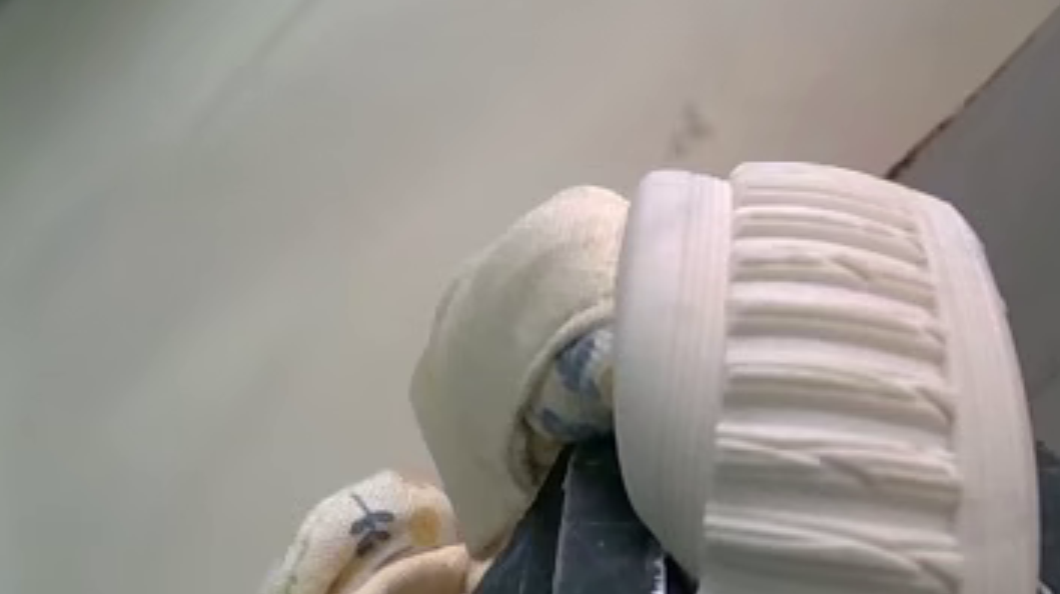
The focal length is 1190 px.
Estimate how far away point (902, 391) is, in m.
0.066
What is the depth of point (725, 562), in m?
0.065
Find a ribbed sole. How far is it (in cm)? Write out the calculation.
Pixel: (821, 418)
Edges: (675, 553), (1037, 527)
Span in pixels = √((1037 − 675)² + (553 − 527)²) = 363 px
Actual span ≈ 2.0 cm
Depth = focal length × actual span ÷ span in pixels = 1190 × 2.0 ÷ 363 = 6.6 cm
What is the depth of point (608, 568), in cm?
6.8
